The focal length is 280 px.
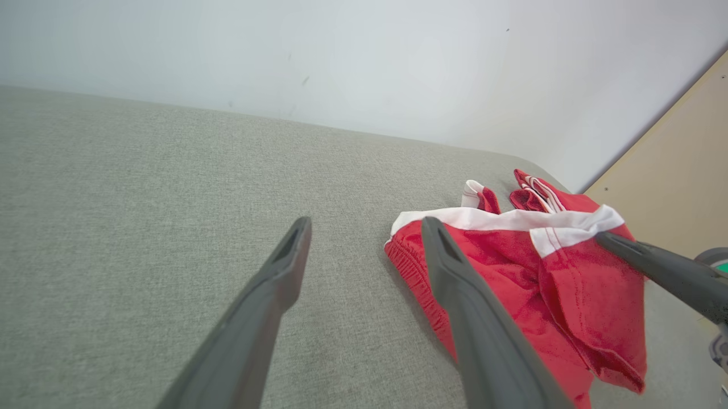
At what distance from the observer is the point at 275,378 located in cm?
14.1

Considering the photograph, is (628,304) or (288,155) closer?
(628,304)

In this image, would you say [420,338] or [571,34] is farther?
[571,34]

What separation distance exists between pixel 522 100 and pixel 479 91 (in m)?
0.153

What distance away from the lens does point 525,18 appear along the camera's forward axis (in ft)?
1.810

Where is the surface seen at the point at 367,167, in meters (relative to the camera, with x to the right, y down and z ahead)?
(0.007, -0.033, 0.321)

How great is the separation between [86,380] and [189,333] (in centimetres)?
4.4

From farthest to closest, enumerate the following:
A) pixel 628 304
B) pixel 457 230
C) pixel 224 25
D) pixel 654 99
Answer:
pixel 654 99, pixel 224 25, pixel 457 230, pixel 628 304

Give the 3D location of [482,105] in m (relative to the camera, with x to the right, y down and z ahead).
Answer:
(0.292, -0.219, 0.667)

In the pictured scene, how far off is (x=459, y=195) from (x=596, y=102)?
785 mm

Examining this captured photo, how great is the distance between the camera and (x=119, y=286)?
145mm

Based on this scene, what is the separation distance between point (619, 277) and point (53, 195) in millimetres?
379

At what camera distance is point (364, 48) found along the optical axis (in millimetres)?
489

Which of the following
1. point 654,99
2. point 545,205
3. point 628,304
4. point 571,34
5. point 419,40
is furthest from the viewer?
point 654,99

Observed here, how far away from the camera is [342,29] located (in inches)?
18.00

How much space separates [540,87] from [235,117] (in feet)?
2.374

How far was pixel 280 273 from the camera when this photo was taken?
0.076 metres

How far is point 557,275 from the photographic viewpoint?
7.41 inches

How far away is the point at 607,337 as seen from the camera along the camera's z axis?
17.2 cm

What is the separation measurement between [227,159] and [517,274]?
0.859ft

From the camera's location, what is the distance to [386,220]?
25.7 cm

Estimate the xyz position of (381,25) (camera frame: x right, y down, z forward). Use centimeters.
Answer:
(3.4, -29.4, 47.2)

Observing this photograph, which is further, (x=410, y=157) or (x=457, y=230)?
(x=410, y=157)
